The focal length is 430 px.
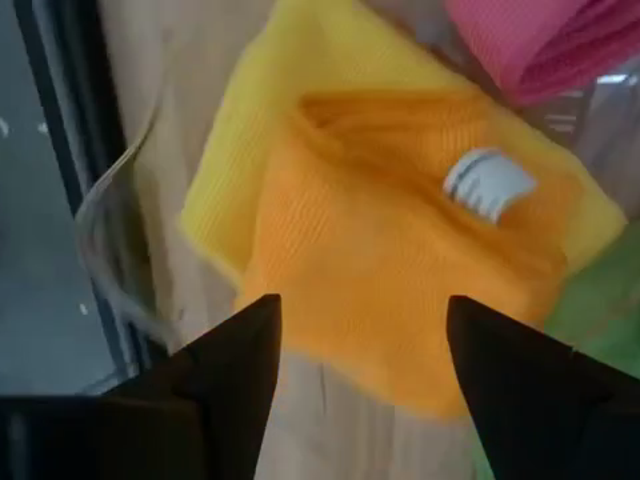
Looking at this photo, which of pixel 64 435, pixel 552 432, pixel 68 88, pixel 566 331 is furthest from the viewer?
pixel 68 88

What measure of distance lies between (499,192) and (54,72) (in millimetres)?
231

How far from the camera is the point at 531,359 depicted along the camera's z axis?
0.069 m

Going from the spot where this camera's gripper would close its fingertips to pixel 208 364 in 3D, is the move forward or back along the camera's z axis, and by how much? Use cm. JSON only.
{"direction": "back", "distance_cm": 4.0}

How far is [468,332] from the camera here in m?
0.091

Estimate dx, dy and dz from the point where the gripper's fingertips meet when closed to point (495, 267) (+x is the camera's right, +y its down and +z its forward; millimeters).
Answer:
(36, -12, 10)

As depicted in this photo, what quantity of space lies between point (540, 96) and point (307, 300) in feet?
0.321

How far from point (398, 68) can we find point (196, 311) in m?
0.205

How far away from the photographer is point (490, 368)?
83 mm

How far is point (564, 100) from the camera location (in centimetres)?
17.2

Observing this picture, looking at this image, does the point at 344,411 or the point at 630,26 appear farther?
the point at 344,411

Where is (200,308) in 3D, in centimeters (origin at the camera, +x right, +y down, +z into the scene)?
(-7.6, 4.4, 27.9)

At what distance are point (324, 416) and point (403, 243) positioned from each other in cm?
20.8

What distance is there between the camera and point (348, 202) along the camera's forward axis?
0.125 meters

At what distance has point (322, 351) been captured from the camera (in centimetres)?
14.8

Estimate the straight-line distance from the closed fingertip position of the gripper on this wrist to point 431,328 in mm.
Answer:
33

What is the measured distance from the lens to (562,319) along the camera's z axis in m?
0.180

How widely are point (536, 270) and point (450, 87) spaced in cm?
6.0

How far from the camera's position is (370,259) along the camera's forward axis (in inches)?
5.14

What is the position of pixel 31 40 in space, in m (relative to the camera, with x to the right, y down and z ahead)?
(-0.150, -0.104, 0.228)

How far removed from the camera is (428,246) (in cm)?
12.4

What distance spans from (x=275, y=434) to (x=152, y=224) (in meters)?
0.176

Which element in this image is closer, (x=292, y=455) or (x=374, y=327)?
(x=374, y=327)

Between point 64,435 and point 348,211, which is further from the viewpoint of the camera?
point 348,211

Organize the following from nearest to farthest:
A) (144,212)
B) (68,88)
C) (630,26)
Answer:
(630,26), (68,88), (144,212)

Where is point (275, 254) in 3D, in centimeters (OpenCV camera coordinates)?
(-1.4, 0.4, 13.6)

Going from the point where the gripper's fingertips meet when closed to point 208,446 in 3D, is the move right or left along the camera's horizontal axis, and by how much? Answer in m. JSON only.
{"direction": "left", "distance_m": 0.029}
